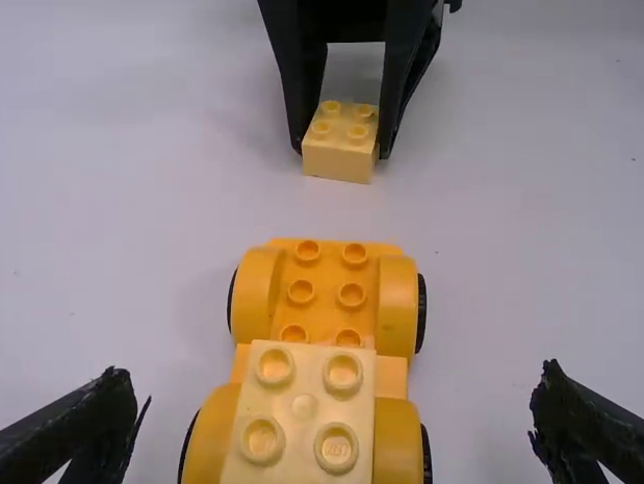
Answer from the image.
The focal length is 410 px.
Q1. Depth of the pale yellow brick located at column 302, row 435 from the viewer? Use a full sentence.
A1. The distance between the camera and the pale yellow brick located at column 302, row 435 comes out to 9.0 centimetres.

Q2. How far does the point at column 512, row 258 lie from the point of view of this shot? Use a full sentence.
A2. Measured from the camera, the point at column 512, row 258 is 16.4 centimetres away.

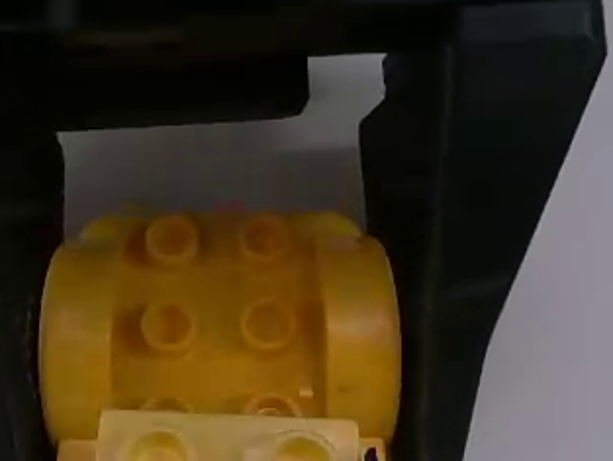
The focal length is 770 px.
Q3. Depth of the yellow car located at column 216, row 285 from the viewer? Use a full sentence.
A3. The distance between the camera and the yellow car located at column 216, row 285 comes out to 11.8 centimetres.

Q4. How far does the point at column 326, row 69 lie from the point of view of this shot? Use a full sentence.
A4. Measured from the camera, the point at column 326, row 69 is 19.0 centimetres away.

